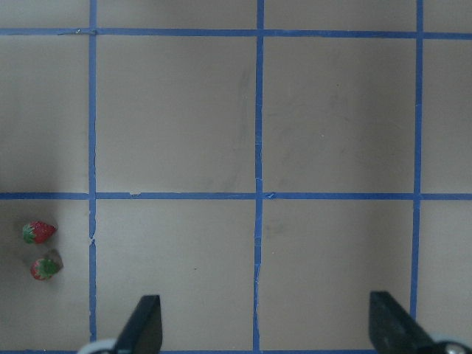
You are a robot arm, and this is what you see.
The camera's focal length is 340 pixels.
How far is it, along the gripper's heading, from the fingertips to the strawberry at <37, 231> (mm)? Roughly 308 mm.
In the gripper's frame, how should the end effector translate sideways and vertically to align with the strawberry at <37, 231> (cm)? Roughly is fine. Move the gripper 29 cm left and 5 cm down.
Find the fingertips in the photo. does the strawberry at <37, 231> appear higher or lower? In the photo, the strawberry at <37, 231> appears higher than the fingertips.
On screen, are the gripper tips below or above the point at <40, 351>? The gripper tips appear above the point at <40, 351> in the picture.
